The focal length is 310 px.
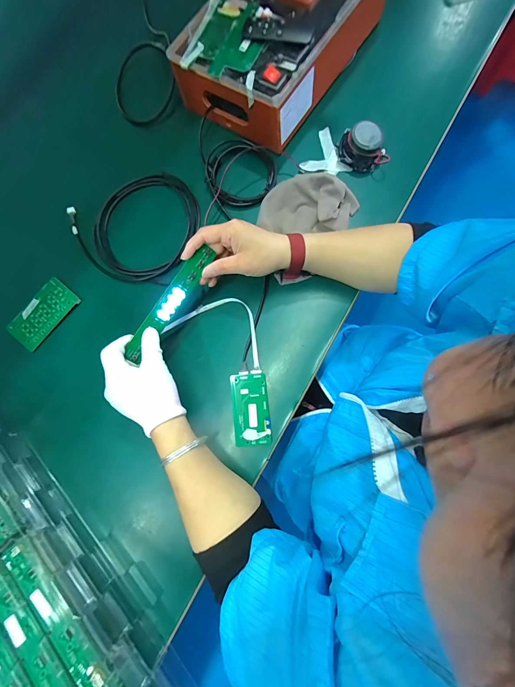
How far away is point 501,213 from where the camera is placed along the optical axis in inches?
58.30

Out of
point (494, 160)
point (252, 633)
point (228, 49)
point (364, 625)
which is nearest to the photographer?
point (364, 625)

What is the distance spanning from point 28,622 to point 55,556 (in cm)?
6.5

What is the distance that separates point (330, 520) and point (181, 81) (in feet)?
2.078

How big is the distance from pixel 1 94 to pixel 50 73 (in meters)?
0.111

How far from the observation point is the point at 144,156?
575mm

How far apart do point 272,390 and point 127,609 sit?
1.032ft

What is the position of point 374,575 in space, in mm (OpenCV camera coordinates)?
(75, 148, 196)

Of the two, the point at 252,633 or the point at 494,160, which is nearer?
the point at 252,633

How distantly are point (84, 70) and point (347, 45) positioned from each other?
0.518 meters

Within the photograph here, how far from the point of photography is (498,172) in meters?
1.386

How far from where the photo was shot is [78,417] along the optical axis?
453mm

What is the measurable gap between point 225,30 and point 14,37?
452 millimetres

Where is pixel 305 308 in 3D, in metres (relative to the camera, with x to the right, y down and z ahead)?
(0.071, -0.050, 0.448)

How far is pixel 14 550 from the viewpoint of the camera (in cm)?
35.5

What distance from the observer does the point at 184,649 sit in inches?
14.78

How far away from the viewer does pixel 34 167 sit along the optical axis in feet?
2.011

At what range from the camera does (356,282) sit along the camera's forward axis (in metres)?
0.424

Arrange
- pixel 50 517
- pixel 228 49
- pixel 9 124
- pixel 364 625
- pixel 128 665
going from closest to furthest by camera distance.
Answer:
pixel 364 625
pixel 128 665
pixel 50 517
pixel 228 49
pixel 9 124

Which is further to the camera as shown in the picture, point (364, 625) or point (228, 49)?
point (228, 49)

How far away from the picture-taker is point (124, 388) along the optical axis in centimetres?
36.6

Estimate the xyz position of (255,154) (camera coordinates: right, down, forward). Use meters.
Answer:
(-0.004, -0.307, 0.500)

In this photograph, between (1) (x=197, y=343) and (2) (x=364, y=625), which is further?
(1) (x=197, y=343)
